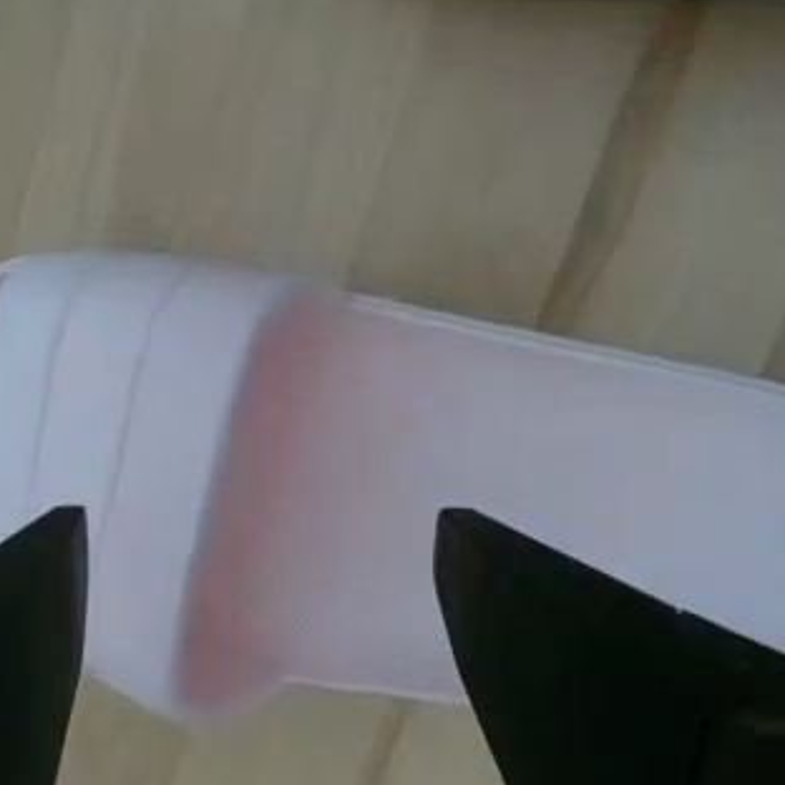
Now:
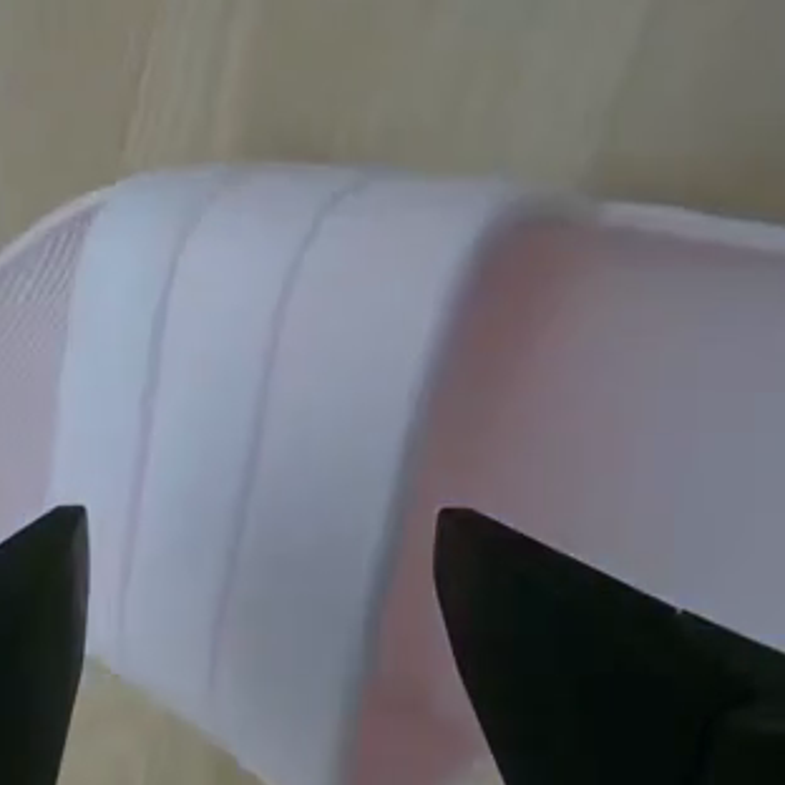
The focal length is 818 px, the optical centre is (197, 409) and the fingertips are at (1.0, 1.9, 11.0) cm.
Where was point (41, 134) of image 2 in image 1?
out of view
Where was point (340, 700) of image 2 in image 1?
[179, 628]
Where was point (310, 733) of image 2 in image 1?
[153, 648]
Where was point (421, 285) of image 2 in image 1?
[231, 337]
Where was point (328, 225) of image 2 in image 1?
[173, 301]
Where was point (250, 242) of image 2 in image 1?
[117, 311]
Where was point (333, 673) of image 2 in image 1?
[174, 608]
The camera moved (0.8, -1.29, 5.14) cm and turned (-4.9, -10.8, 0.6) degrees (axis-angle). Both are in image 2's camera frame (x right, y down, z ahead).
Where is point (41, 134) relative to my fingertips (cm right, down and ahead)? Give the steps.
Match in image 1: out of view, so can't triangulate
Depth ≈ 19.6 cm
Right of the camera = (x - centre x) · depth / focal length = (41 - 197) · 19.6 / 818 = -3.7 cm
Down from the camera = (y - centre y) · depth / focal length = (134 - 409) · 19.6 / 818 = -6.6 cm
Offset = (right, down, depth) - fingertips = (-3.7, -6.6, 19.6) - (1.0, 1.9, 11.0) = (-4.7, -8.5, 8.6) cm
Is that point where the fingertips would close? no
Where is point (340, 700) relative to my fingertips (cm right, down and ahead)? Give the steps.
Match in image 1: (179, 628)
Lens distortion: small
Without the rotation = (179, 628) rotated by (4.9, 10.8, -0.6) degrees = (335, 556)
Disparity in y = 556 - 700 = -144 px
Pixels from centre = 556 - 409 = 147 px
Depth = (focal length · move down - pixels from centre · move ahead) / disparity = (818 · (-1.29) - 147 · 5.14) / (-144) = (-1055.22 - 755.58) / (-144) = -1810.8 / (-144) = 12.6 cm
Right of the camera = (x - centre x) · depth / focal length = (340 - 197) · 12.6 / 818 = 2.2 cm
Down from the camera = (y - centre y) · depth / focal length = (700 - 409) · 12.6 / 818 = 4.5 cm
Offset = (right, down, depth) - fingertips = (2.2, 4.5, 12.6) - (1.0, 1.9, 11.0) = (1.2, 2.6, 1.6) cm
Is that point where the fingertips would close? no
